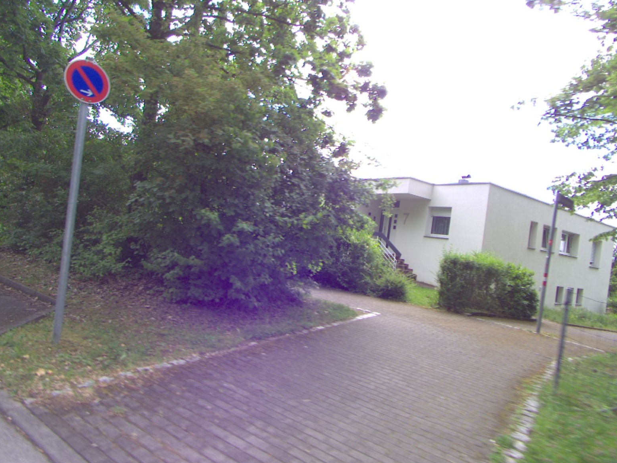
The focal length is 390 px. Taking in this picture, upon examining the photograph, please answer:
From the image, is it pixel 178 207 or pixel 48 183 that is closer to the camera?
pixel 178 207

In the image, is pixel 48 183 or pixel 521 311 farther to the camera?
pixel 521 311

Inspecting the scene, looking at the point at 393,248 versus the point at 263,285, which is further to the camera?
the point at 393,248

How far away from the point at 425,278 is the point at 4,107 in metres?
18.3

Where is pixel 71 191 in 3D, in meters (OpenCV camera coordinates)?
(-4.98, -0.81, 8.35)

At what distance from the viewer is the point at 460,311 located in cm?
924

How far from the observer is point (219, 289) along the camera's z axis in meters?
6.07

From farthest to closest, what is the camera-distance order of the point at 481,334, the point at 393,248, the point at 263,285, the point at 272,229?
the point at 393,248, the point at 481,334, the point at 263,285, the point at 272,229

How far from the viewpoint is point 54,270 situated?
7549 mm

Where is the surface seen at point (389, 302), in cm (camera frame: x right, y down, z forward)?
(201, 170, 968)

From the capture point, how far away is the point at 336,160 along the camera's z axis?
792cm

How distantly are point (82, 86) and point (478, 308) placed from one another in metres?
9.45

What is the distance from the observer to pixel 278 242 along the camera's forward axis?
5981 mm

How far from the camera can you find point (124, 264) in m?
8.24

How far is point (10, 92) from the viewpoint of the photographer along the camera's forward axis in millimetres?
16190

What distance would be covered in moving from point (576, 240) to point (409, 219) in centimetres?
910

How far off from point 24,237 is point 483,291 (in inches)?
430

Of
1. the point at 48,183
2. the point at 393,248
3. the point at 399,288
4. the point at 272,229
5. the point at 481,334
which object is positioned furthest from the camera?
the point at 393,248

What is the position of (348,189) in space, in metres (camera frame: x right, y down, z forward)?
(0.72, -0.71, 6.97)

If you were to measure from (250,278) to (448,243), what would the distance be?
11776 millimetres

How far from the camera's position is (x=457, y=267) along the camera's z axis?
9.76 metres

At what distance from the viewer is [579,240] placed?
1928 cm

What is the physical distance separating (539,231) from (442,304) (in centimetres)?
981
